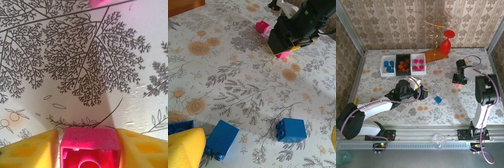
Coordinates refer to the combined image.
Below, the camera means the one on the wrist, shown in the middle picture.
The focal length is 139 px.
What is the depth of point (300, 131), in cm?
22.8
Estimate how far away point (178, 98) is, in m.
0.23
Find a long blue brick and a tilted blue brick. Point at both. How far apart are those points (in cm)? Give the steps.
Long blue brick: at (170, 129), depth ≈ 18.3 cm
Tilted blue brick: at (221, 140), depth ≈ 18.3 cm
Offset in the image plane ≈ 7.0 cm
Depth offset = 18.3 − 18.3 = 0.0 cm
Straight-line distance = √(offset in the image plane² + depth offset²) = √(7.0² + 0.0²) = 7.0 cm
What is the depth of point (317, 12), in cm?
25.2
